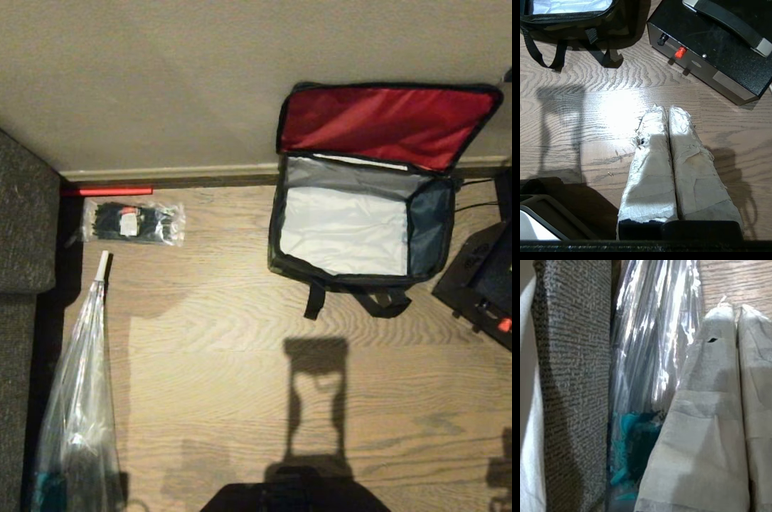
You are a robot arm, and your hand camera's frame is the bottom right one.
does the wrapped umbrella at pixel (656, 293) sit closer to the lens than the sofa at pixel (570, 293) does no
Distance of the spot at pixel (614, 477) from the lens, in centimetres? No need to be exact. around 52 cm
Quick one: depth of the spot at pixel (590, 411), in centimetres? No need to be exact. around 40 cm
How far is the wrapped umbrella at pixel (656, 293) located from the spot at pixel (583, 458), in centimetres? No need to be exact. around 25 cm
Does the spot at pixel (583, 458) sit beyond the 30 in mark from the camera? no
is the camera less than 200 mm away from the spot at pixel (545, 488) no
